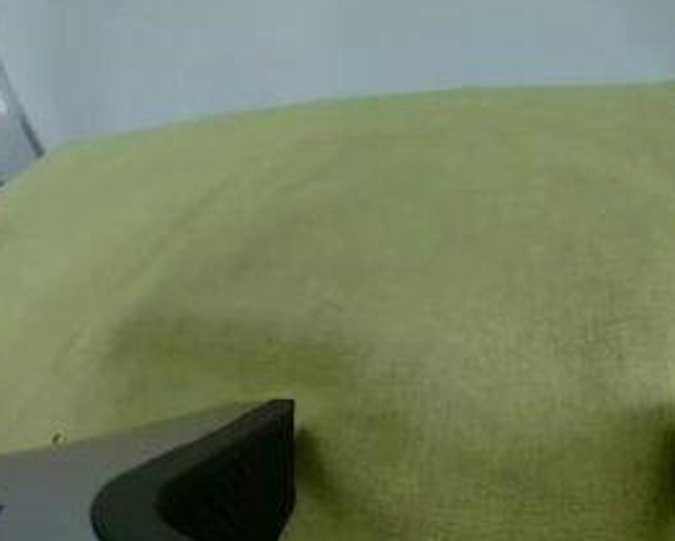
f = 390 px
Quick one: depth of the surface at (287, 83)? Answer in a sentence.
Measured from the camera, the surface at (287, 83) is 584 millimeters away.
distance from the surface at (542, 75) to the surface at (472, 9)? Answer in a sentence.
Measured in 3D, the distance from the surface at (542, 75) to the surface at (472, 9) is 124 millimeters.
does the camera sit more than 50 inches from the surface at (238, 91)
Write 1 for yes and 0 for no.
0
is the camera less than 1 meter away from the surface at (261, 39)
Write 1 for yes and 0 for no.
1
